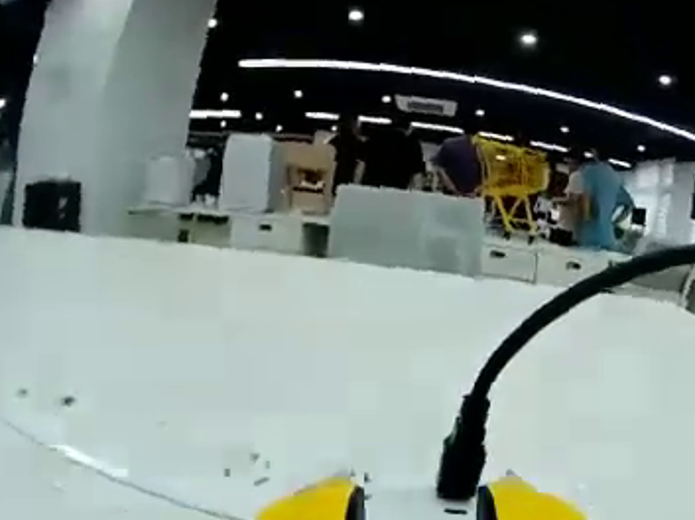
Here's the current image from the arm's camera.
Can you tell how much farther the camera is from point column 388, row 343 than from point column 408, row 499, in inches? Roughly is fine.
roughly 8 inches

